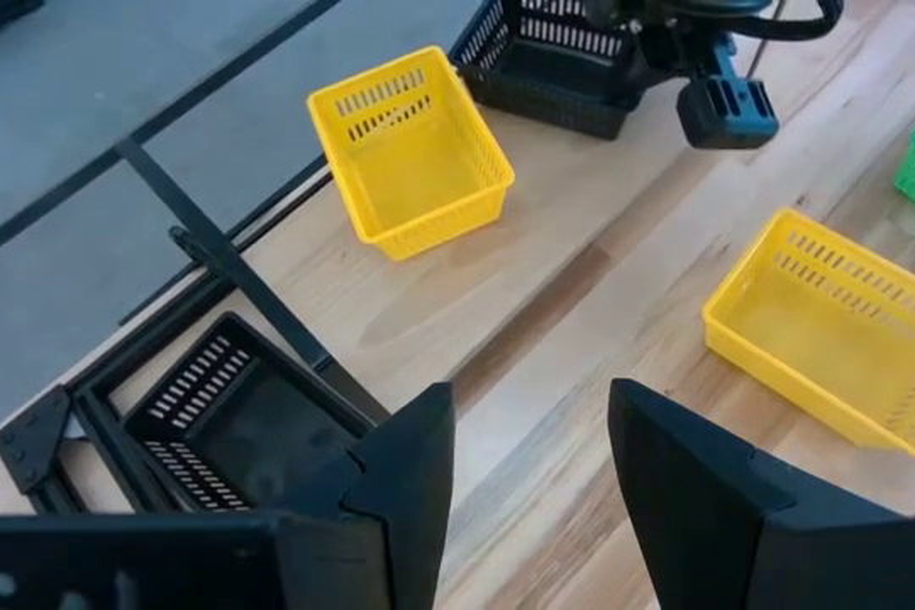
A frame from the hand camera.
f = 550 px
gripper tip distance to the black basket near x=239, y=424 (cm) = 39
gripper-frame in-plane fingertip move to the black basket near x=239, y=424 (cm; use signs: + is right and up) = -20, -18
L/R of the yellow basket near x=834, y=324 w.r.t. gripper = right
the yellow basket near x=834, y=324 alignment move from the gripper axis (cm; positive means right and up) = 26, -10
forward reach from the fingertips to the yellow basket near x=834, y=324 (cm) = 29
